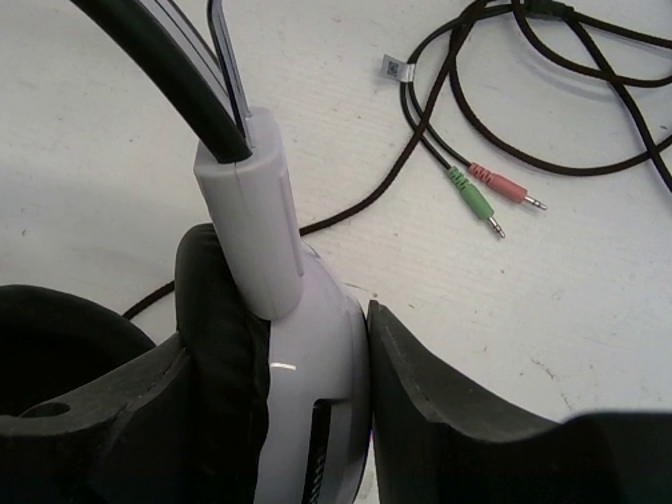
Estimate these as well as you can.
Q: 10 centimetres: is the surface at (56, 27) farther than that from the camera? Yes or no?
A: Yes
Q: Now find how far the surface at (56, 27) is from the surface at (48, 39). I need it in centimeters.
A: 0.8
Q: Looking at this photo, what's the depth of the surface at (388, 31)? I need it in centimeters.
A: 30.0
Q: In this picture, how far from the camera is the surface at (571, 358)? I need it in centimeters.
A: 29.3
